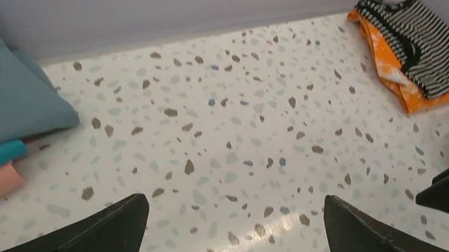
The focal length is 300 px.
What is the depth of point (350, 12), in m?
0.70
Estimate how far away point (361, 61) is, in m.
0.66
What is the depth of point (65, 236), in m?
0.09
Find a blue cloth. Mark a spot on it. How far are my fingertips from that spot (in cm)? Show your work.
Where the fingertips would meet: pixel (234, 202), depth ~ 14.8 cm
Blue cloth: pixel (12, 149), depth ~ 34.5 cm
Ahead = object depth - fingertip depth = 34.5 - 14.8 = 19.7 cm
Right of the fingertips ~ -26.8 cm
Down from the fingertips ~ -2.7 cm
Total distance = sqrt(ahead**2 + right**2 + down**2) = sqrt(19.7**2 + (-26.8)**2 + (-2.7)**2) = 33.4 cm
